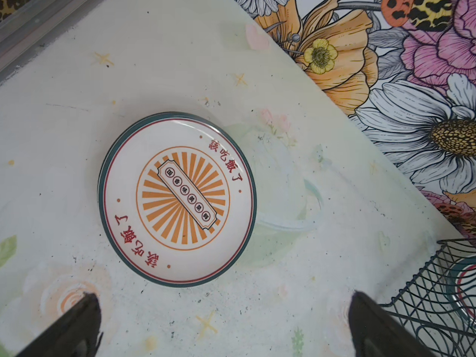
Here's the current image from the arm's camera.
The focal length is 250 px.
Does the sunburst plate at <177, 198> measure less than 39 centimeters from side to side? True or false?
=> true
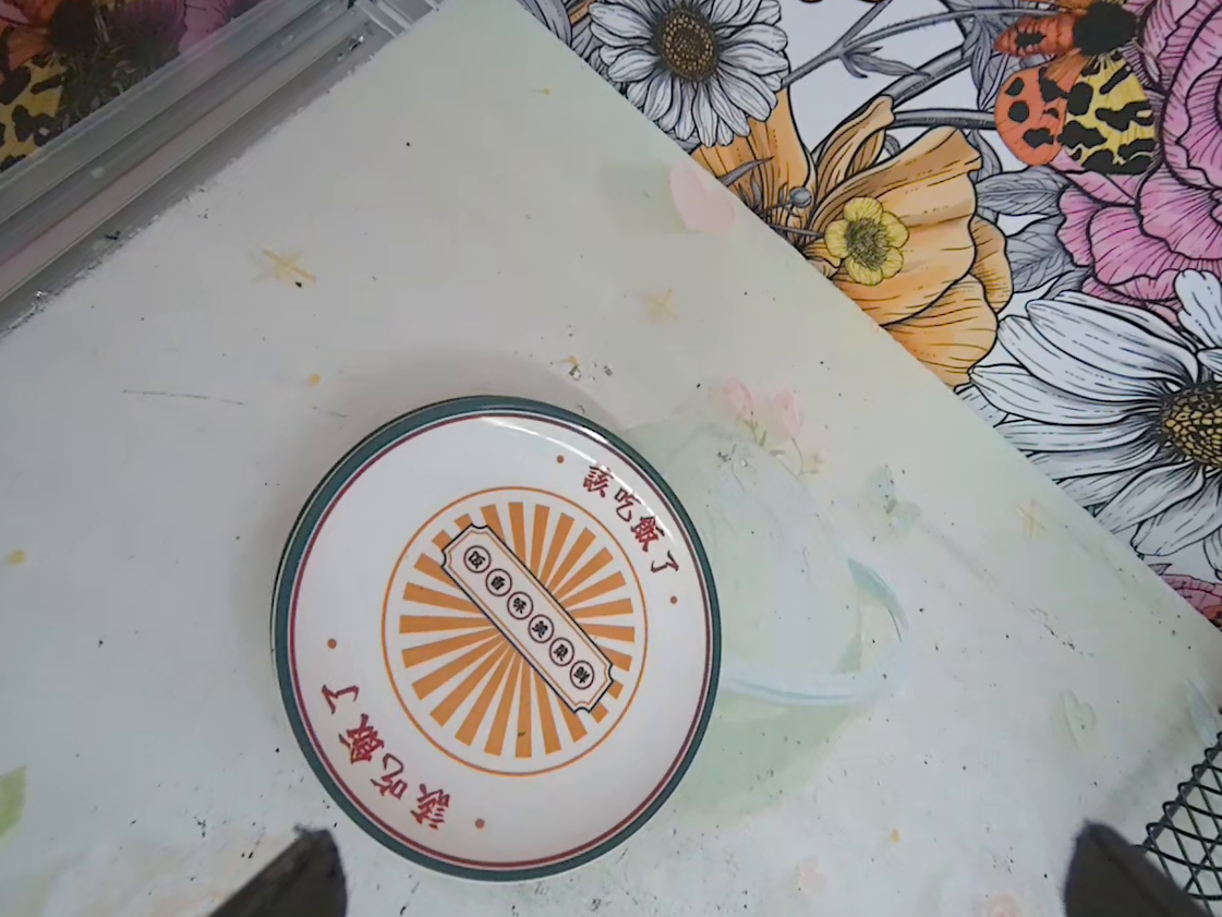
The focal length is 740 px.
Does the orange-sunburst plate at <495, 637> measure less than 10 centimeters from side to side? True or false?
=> false
